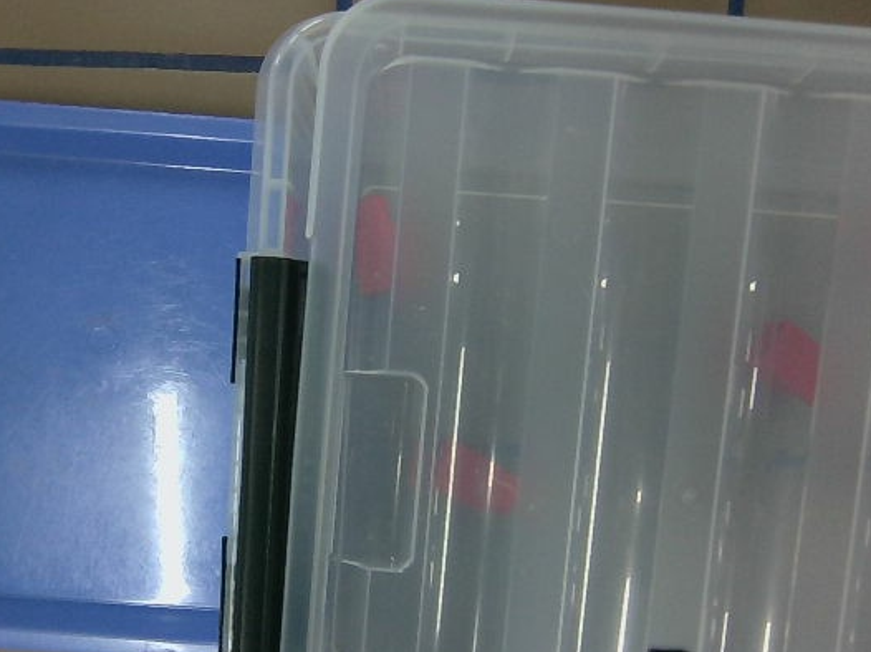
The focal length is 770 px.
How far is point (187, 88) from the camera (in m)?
0.482
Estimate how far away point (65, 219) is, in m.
0.483
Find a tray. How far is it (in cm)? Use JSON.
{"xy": [70, 397], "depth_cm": 49.0}
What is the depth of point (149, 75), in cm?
48.2
